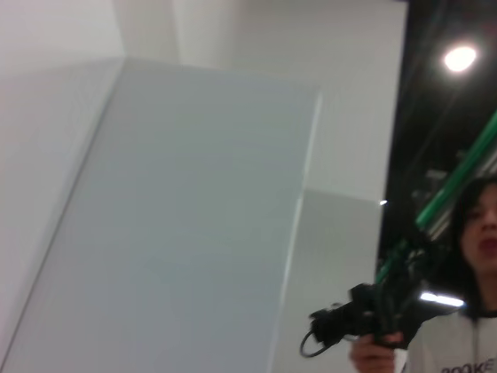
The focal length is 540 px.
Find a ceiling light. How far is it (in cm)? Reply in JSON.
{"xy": [459, 58], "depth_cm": 336.2}
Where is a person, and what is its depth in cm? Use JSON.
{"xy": [472, 294], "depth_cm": 117.3}
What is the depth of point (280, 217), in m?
0.94
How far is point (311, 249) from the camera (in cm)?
197.3
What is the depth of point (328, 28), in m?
2.39
